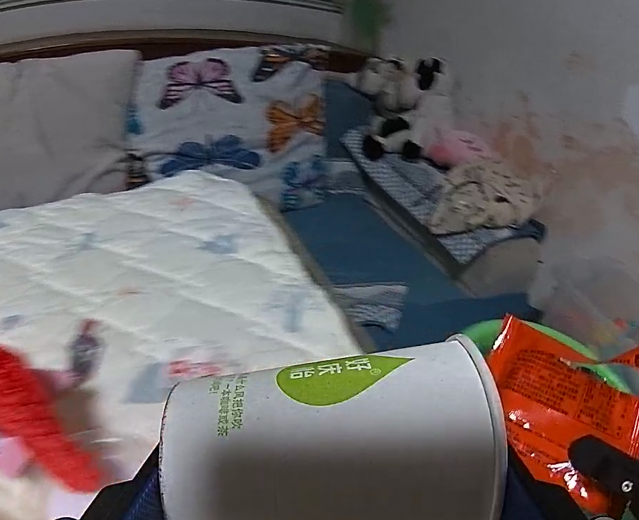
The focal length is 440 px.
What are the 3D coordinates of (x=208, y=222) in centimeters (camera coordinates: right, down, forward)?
(-12.5, -4.4, 48.3)

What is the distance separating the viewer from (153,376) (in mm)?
291

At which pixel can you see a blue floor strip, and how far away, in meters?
[367,249], 1.140 meters

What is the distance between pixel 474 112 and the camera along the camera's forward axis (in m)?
1.235

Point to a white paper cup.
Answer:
(332, 454)

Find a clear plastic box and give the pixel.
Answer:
[615,298]

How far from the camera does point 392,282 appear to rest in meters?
1.020

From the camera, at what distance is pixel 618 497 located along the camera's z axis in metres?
0.139

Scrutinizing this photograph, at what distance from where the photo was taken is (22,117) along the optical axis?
2.772 ft

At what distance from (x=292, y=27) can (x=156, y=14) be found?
0.612 metres

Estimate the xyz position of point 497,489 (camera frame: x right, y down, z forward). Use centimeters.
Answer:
(4.1, 5.1, 8.3)

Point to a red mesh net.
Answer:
[14,405]

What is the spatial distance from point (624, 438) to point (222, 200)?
486 millimetres

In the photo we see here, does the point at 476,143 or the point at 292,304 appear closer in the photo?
the point at 292,304

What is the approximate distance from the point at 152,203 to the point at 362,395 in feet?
1.537

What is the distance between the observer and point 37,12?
128.1 cm

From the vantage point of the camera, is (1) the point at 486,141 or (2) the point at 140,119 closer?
(2) the point at 140,119

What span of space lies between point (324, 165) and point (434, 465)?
4.190 ft

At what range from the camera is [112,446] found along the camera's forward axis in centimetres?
23.5

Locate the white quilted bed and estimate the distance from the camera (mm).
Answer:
(85, 263), 386 mm

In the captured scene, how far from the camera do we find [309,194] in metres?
1.277

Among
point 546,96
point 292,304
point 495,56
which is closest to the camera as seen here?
point 292,304
